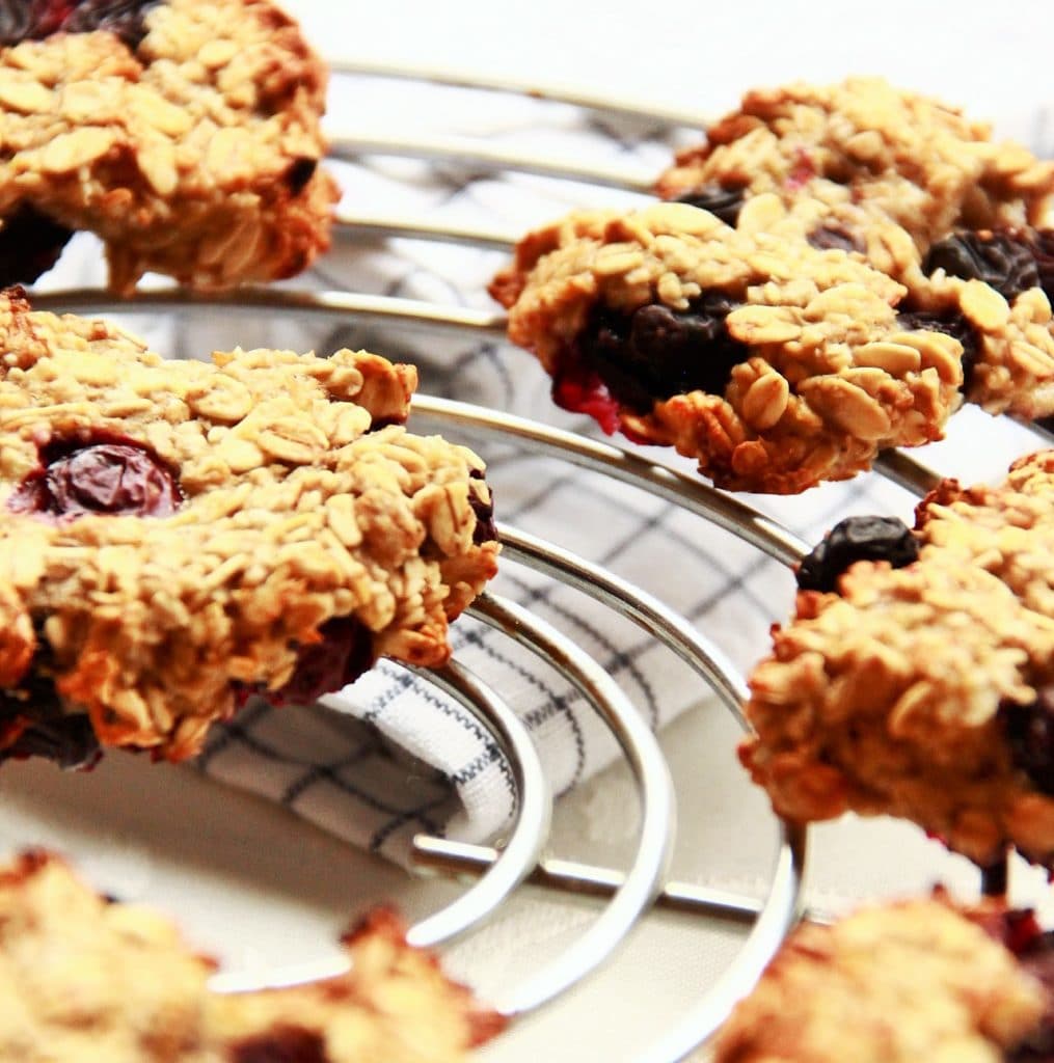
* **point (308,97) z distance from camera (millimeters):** 332
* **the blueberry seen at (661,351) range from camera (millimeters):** 306
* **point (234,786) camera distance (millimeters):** 325
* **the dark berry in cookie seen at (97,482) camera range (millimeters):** 279
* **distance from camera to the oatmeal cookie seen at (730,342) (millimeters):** 305
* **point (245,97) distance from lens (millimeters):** 325
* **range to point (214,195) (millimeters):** 317
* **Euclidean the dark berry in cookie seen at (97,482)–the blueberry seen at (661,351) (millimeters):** 74
